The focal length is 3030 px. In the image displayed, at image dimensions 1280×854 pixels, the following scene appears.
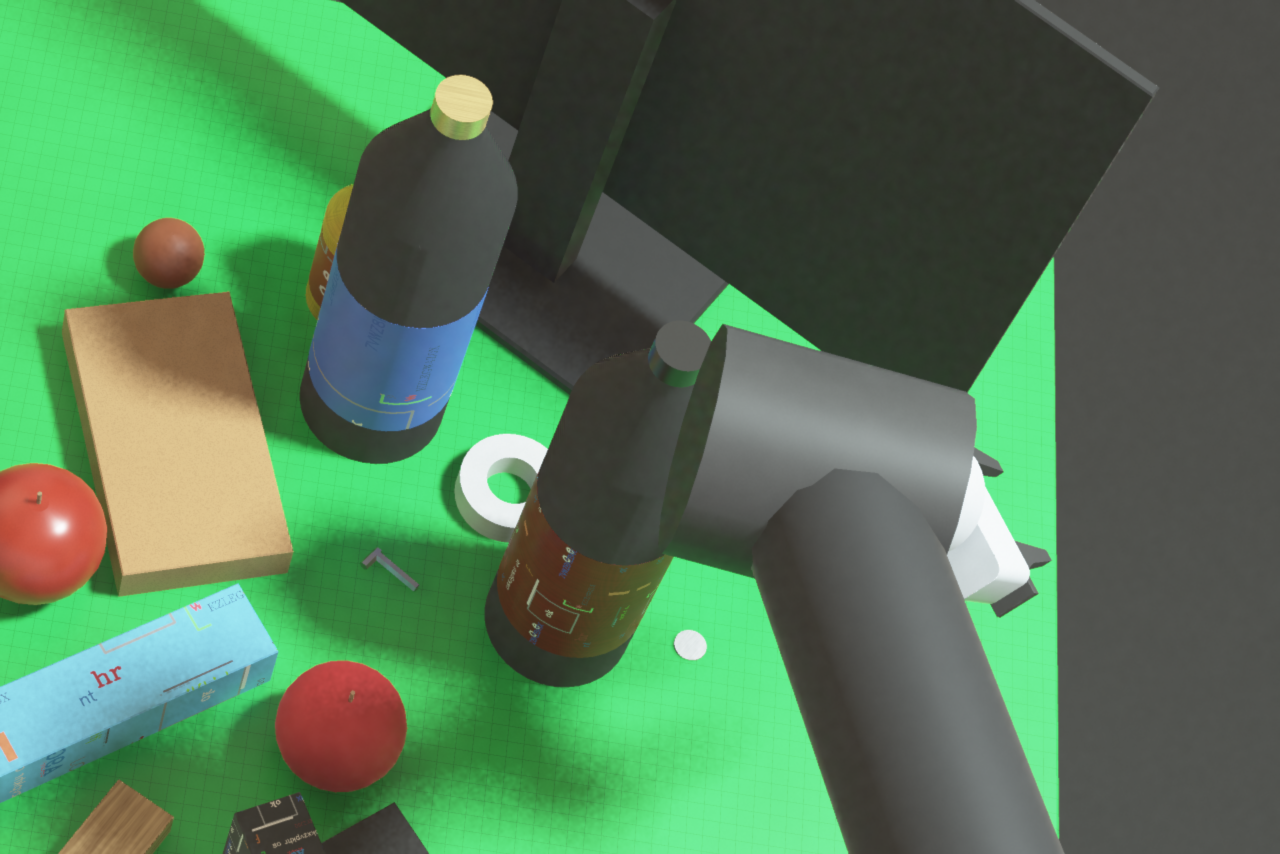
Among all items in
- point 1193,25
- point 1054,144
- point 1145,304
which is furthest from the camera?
point 1193,25

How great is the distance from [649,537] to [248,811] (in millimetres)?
255

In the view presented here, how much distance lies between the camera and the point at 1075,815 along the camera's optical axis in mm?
2731

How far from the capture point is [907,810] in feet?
4.005

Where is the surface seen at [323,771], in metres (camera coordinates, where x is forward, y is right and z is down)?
(1.655, -0.173, 0.188)

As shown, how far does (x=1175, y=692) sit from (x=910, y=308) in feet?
3.837

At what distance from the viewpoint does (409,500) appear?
1.804m

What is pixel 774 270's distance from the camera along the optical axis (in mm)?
1800

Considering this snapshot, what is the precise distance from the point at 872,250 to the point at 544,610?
279 millimetres

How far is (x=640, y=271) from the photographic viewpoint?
191.4cm

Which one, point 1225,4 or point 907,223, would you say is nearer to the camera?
point 907,223

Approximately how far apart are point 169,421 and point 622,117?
1.041 ft

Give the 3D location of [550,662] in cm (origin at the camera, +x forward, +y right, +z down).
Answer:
(173.8, -5.1, 13.5)

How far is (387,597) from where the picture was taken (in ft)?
5.800

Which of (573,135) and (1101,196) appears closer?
(573,135)

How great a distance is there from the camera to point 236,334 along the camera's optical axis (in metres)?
1.801

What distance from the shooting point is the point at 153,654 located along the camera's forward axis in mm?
1672
